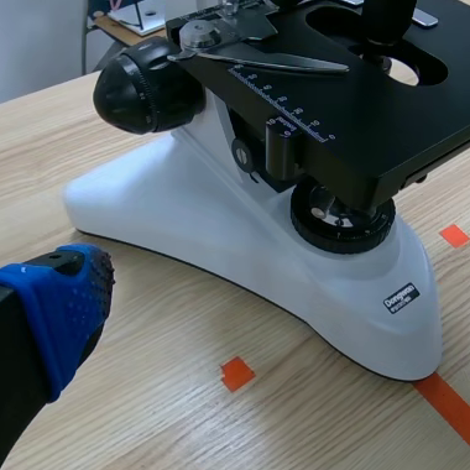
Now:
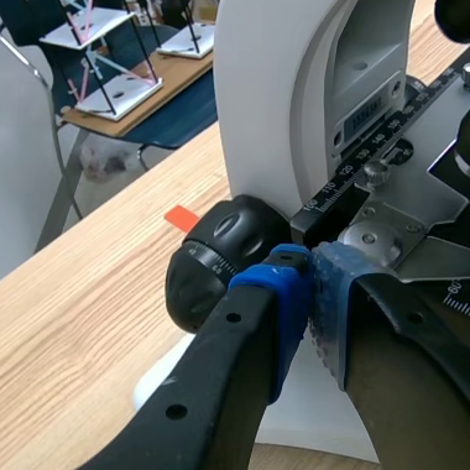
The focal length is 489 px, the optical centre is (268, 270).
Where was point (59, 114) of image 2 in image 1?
[92, 17]
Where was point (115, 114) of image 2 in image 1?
[142, 29]
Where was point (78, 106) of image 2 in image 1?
[110, 14]
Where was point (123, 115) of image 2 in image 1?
[148, 32]
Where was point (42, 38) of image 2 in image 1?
out of view
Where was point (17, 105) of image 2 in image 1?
[56, 1]
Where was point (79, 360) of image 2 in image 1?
[36, 174]
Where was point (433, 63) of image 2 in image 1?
hidden
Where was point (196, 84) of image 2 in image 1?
hidden
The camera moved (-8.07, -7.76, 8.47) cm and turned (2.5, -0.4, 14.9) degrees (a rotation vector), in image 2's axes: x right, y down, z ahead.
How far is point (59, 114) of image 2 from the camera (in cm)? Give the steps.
Match in image 1: (92, 17)
Lens distortion: too large to triangulate
Estimated depth ≈ 115.6 cm
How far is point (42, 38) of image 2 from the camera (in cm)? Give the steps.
Match in image 1: out of view, so can't triangulate
Estimated depth ≈ 107.4 cm
